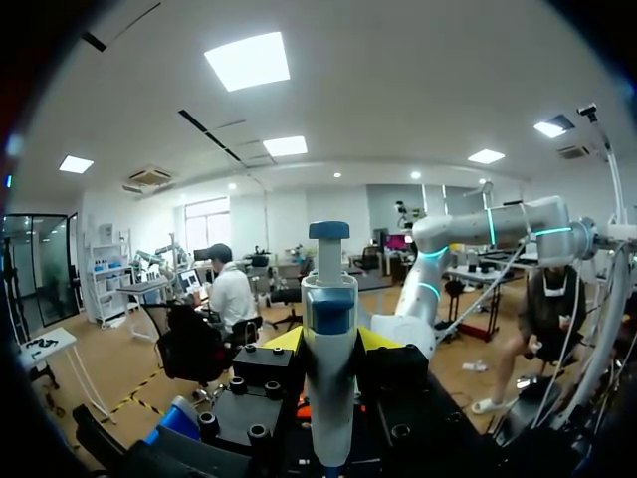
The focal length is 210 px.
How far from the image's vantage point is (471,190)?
5437mm

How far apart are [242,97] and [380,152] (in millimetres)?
2571

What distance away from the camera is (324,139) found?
2.835 metres

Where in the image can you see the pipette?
(328, 378)

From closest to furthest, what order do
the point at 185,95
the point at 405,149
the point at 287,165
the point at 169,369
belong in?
1. the point at 169,369
2. the point at 185,95
3. the point at 405,149
4. the point at 287,165

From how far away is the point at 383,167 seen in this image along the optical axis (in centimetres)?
394.8

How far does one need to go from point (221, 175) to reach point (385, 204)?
13.005 feet

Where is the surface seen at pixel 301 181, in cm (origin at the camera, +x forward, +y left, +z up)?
(464.4, 62.8, 154.3)

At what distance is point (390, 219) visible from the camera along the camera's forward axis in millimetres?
5286

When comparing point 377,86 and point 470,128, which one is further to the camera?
point 470,128

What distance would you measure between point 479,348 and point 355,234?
3952 millimetres

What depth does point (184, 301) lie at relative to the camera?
1.579m

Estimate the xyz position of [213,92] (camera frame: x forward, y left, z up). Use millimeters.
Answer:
(1319, 1056, 1443)

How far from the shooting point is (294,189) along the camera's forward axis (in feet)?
16.691

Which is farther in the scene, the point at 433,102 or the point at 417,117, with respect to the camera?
the point at 417,117

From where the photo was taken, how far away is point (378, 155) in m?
3.567

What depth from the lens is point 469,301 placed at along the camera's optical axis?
304.0 cm

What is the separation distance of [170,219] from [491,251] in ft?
27.233
